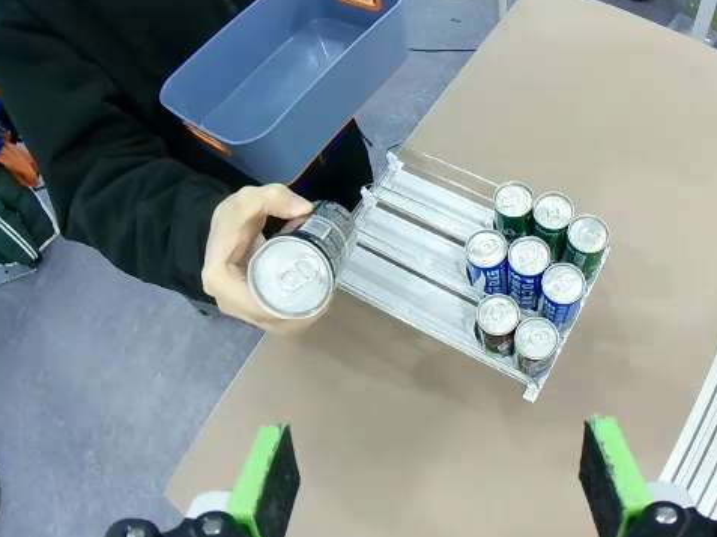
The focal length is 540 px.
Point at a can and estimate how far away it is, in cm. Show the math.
Location: (486, 250)
Endpoints: (468, 262), (505, 262)
Apparent size = 505 - 468 = 37 px
Physical size ≈ 4.5 cm
Distance = focal length * physical size / apparent size = 540 * 4.5 / 37 = 65.7 cm
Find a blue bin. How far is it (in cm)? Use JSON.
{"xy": [289, 71], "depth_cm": 66.6}
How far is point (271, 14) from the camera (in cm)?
63.3
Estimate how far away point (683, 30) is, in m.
2.025
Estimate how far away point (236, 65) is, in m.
0.630
